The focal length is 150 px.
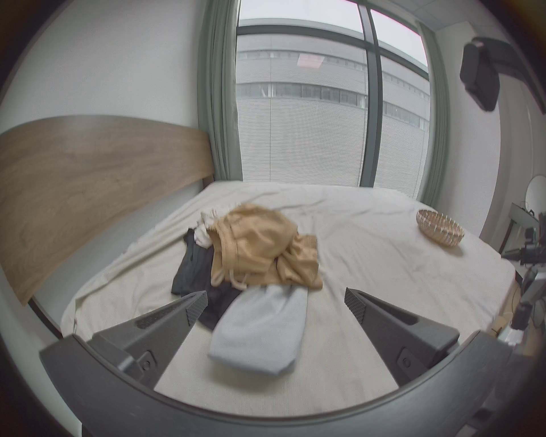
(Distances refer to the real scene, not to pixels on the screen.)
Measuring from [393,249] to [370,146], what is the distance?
4.410 ft

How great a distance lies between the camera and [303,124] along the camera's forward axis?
1265mm

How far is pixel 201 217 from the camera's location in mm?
491

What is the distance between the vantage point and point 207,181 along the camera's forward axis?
1214 mm

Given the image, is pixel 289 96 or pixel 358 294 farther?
pixel 289 96

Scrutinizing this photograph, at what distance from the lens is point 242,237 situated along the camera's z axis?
0.287 metres

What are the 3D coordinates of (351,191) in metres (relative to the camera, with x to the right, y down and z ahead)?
(0.657, -0.236, 1.138)

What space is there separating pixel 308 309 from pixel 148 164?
83.1 centimetres

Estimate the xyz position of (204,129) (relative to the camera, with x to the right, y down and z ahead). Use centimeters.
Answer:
(-60.8, -80.1, 111.4)

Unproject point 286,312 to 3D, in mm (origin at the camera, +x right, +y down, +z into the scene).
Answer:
(25, 166, 236)

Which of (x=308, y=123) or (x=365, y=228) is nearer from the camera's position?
(x=365, y=228)

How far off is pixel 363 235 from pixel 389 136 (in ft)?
4.727

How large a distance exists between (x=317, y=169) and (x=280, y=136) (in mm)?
498

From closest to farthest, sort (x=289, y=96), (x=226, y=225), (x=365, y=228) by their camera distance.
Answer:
(x=226, y=225), (x=365, y=228), (x=289, y=96)

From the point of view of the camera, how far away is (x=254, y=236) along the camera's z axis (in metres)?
0.294

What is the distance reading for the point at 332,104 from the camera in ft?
3.830

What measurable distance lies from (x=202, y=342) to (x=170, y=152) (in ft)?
2.948

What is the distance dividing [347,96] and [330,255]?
5.317 ft

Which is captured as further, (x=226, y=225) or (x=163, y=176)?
(x=163, y=176)

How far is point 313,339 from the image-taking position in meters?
0.215

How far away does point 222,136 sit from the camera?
115.9 centimetres

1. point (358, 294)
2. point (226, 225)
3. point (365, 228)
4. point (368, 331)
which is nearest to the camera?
point (368, 331)

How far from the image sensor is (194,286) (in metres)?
0.273
